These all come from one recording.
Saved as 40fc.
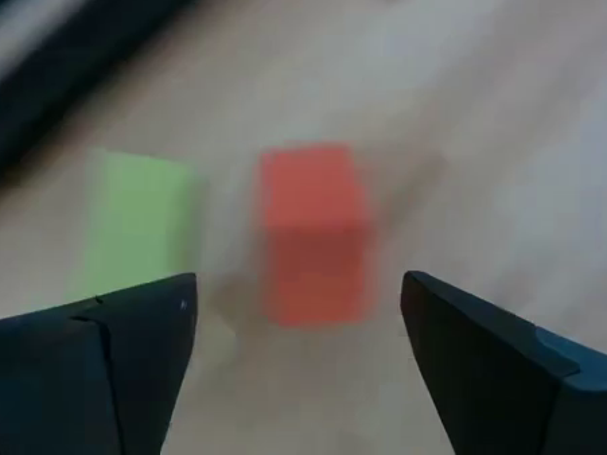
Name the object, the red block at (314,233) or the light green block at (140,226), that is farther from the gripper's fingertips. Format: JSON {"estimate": "light green block"}
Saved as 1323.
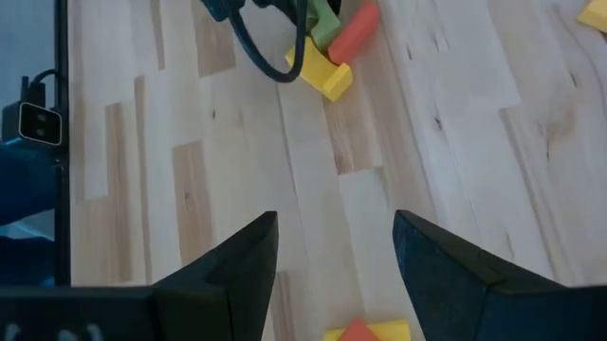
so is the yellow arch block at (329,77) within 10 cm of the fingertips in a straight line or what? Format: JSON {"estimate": false}
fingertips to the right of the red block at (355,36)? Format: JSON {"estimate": false}
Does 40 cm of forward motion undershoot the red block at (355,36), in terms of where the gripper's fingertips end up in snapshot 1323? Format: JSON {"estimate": false}
